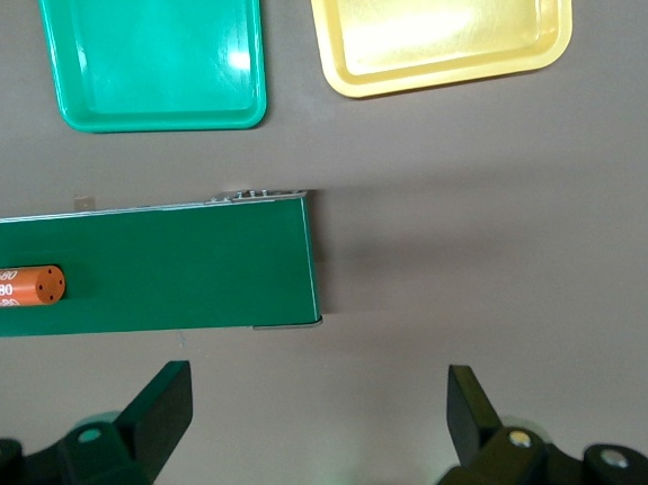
> Which side of the frame, left or right, is free of the green tray at (222, 262)?
right
> If this photo were rotated 180 degrees, would the green tray at (222, 262) end up right of centre?
yes
